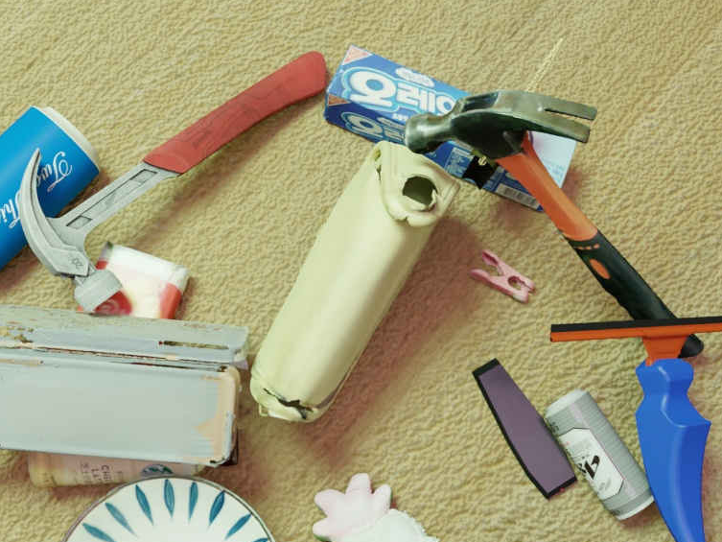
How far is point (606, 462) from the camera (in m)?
0.72
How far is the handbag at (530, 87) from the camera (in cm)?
67.9
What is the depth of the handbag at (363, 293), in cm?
70.5
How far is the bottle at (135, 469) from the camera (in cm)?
71.4
